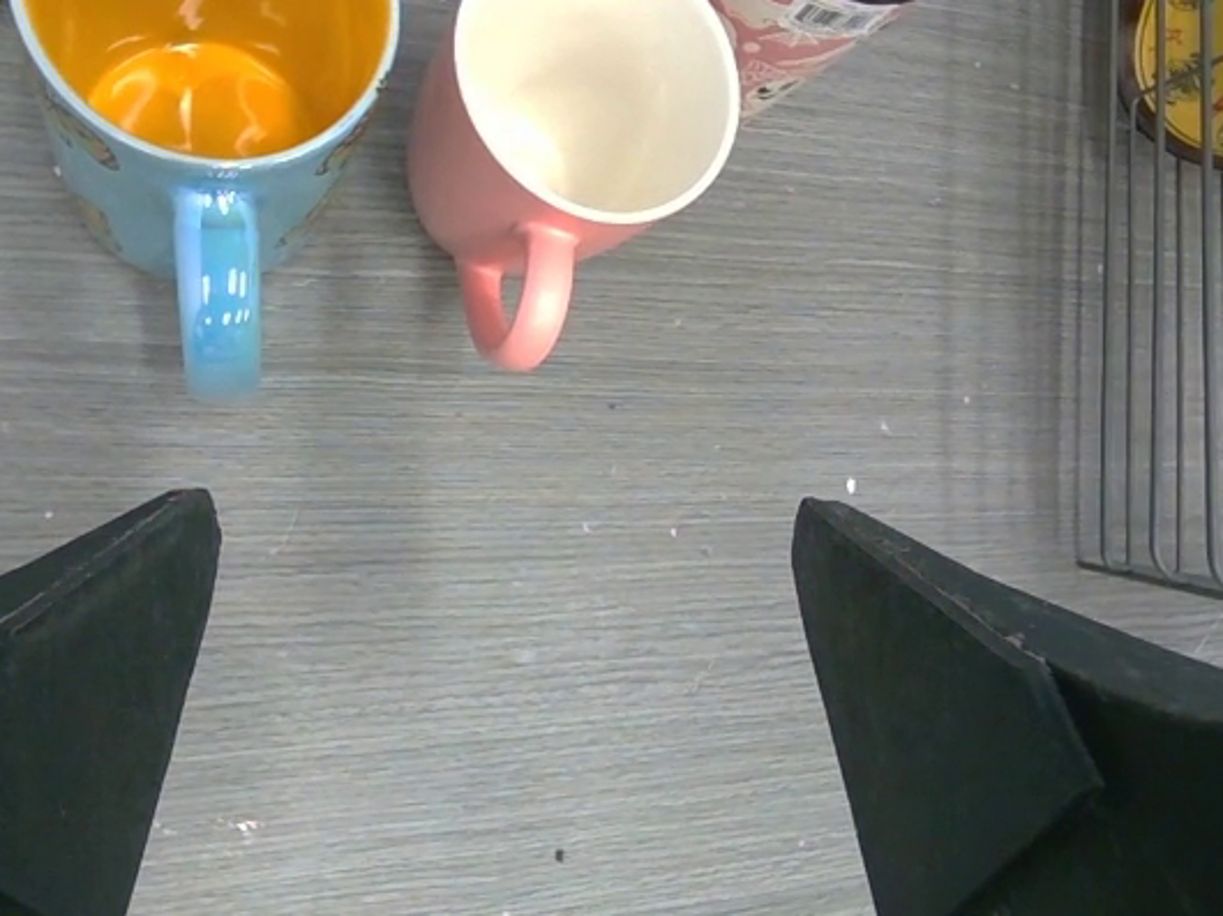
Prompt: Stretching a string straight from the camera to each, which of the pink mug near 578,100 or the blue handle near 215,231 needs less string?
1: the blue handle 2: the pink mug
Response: 1

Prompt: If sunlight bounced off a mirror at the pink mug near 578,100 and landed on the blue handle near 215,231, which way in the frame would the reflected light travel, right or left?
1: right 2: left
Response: 2

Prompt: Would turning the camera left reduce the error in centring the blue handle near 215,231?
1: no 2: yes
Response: 2

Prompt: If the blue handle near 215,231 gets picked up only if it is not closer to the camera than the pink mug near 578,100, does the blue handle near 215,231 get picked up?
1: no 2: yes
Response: 1

